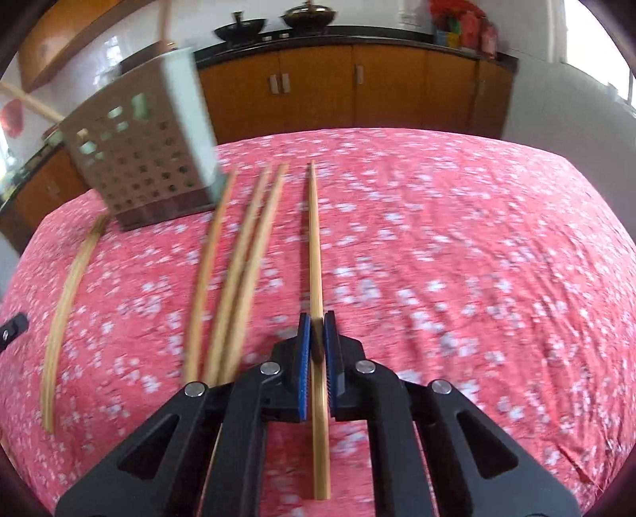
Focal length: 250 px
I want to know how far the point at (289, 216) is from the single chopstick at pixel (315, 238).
3.7 cm.

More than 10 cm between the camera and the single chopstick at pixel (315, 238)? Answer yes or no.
Yes.

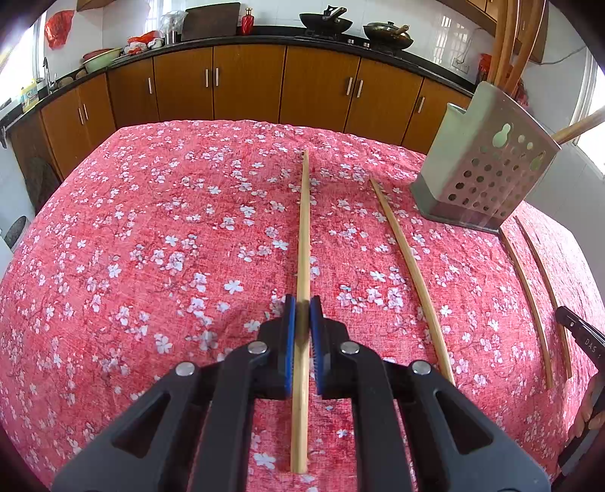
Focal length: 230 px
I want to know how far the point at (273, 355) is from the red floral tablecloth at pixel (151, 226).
14.2 cm.

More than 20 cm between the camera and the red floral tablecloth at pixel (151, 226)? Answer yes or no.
No.

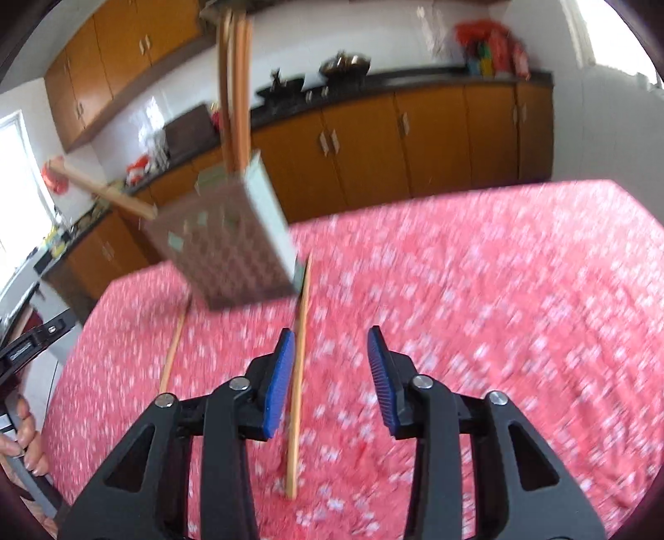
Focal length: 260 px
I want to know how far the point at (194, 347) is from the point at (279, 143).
120.4 cm.

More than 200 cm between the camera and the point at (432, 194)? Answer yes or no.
No.

